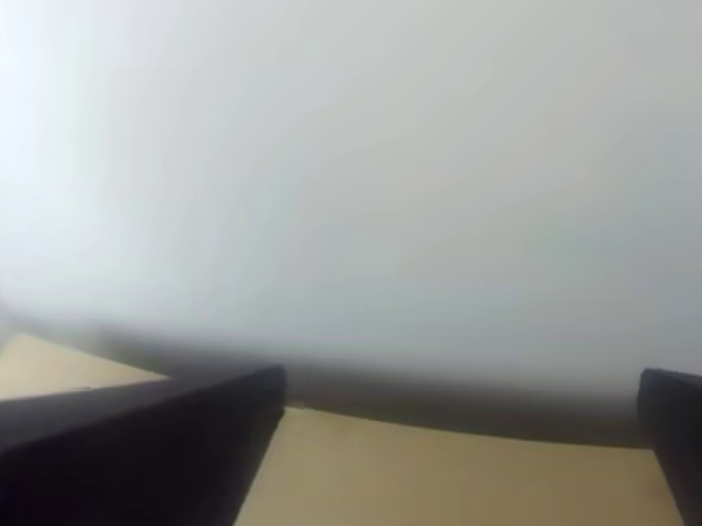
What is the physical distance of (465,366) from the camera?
0.585 m

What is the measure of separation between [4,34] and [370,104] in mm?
558

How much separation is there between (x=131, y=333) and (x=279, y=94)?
1.804 ft

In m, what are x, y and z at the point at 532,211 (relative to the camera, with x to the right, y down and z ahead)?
(0.147, -0.042, 0.451)

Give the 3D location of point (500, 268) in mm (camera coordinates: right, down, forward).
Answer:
(132, 5, 496)

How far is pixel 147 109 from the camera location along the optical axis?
22.74 inches

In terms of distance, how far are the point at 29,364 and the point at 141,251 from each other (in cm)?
25.2

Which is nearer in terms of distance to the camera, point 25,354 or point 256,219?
point 256,219

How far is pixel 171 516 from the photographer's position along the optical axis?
75 millimetres

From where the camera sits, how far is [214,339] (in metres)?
0.767

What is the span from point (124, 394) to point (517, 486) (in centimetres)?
42.1

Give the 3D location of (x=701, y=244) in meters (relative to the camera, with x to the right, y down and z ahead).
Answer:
(0.279, -0.013, 0.399)

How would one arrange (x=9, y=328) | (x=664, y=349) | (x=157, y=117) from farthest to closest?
(x=9, y=328) → (x=157, y=117) → (x=664, y=349)

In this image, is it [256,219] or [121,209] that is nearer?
[256,219]

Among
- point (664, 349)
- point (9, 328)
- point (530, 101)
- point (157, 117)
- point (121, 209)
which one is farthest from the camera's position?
point (9, 328)

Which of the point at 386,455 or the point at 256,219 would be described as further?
the point at 256,219

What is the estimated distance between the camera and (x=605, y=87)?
36.5 cm

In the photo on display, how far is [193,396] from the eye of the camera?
0.083m

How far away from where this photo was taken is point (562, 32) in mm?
357

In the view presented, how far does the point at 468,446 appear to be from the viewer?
0.474m

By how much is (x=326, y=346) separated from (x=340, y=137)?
0.269 meters

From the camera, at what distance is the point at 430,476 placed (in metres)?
0.459

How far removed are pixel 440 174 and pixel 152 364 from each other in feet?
2.094
